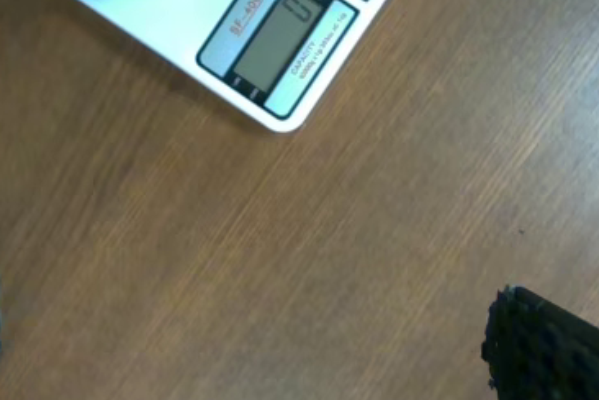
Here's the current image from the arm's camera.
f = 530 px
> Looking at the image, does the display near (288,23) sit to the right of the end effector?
yes
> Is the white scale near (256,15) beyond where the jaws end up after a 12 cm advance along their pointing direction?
yes
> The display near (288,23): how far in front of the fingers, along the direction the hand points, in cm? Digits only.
19.2
